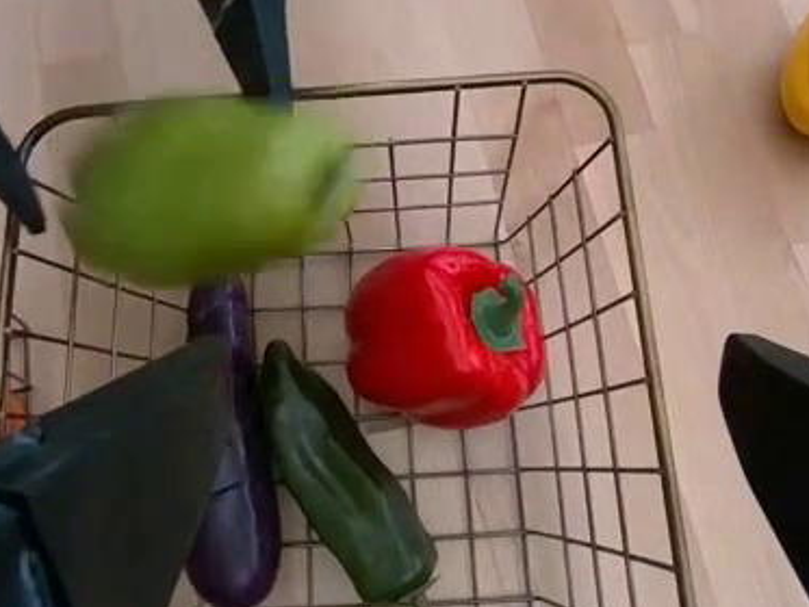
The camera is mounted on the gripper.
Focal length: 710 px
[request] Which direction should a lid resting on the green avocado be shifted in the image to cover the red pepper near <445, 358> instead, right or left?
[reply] right
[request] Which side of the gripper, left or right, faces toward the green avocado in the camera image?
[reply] left
